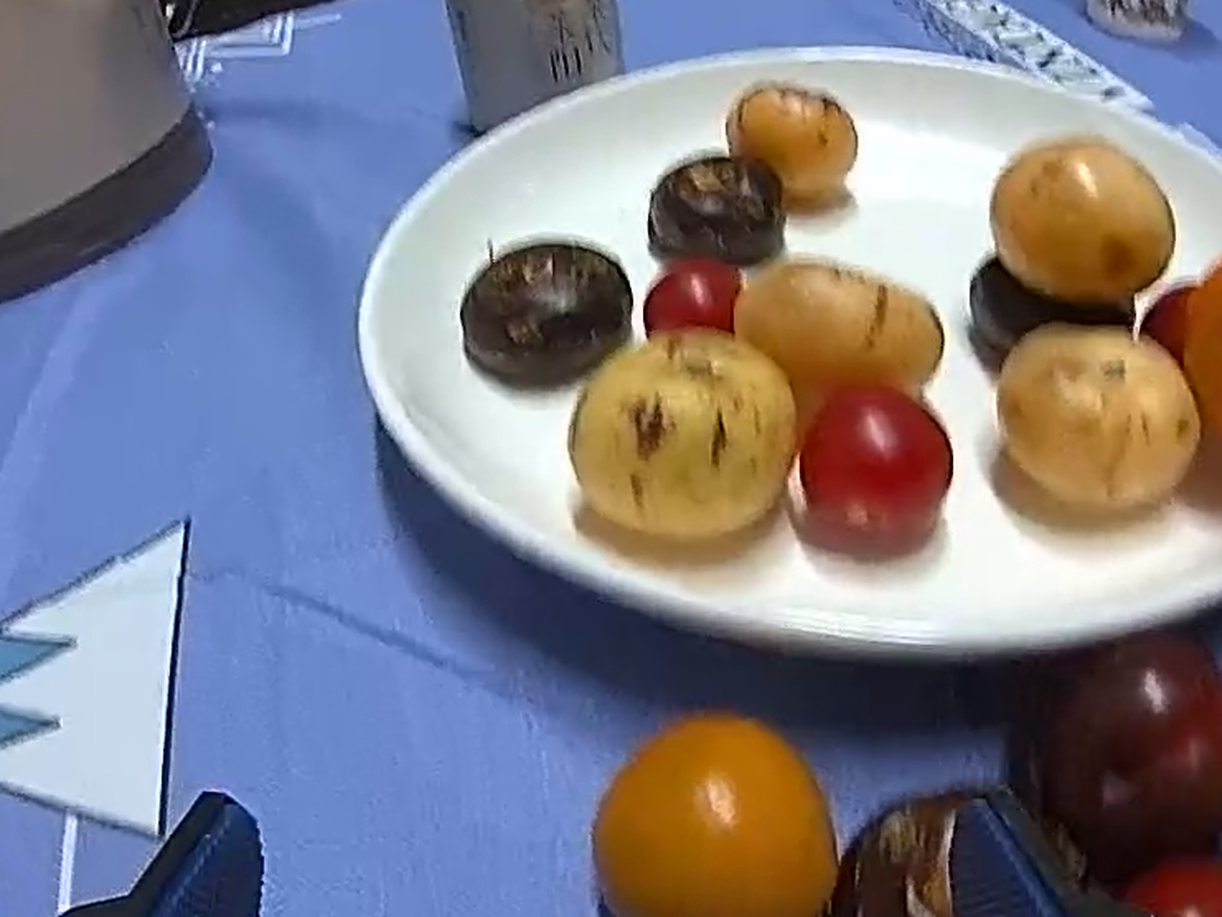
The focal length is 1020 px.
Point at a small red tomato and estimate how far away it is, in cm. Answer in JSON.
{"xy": [873, 462], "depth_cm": 19.1}
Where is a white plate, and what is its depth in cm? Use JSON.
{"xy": [1001, 581], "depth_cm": 19.6}
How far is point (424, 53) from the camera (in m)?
0.46
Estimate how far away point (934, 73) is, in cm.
31.6
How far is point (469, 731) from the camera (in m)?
0.20
